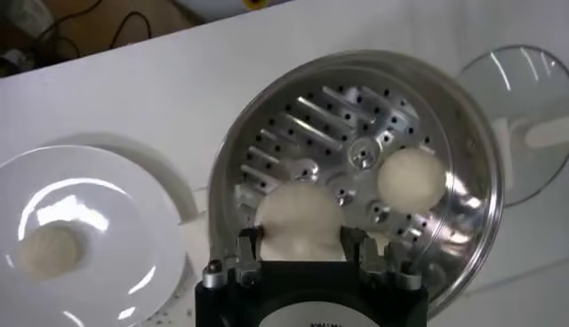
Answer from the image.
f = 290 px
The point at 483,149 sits 0.293 metres from the camera.
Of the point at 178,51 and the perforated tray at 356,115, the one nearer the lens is the perforated tray at 356,115.
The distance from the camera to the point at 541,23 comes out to 0.498 metres.
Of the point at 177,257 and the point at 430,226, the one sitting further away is the point at 177,257.
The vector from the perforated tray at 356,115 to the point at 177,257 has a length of 0.356 metres.
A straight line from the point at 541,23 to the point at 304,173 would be 0.514 metres long.
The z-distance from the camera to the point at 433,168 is 0.310 metres.
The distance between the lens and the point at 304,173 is 0.339 metres.
